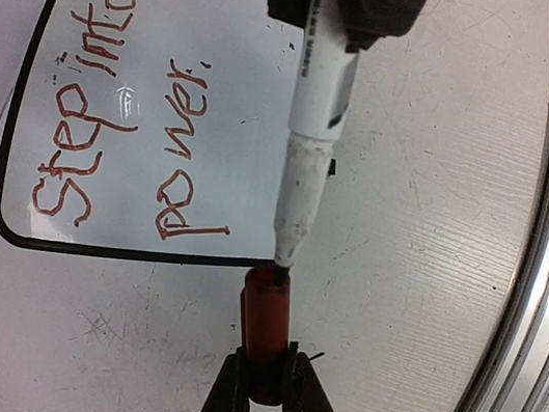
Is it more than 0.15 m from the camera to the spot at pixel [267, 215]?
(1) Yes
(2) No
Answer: 1
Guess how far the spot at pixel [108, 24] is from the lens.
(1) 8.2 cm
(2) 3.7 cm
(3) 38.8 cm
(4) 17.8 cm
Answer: 4
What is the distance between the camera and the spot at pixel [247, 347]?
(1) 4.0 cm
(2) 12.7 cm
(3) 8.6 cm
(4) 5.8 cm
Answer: 3
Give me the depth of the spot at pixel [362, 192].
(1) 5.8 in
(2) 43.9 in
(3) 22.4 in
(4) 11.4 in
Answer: 4
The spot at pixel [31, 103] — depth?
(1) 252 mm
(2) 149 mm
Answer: 2
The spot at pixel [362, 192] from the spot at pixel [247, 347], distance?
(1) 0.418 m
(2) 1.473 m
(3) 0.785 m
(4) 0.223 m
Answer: 4
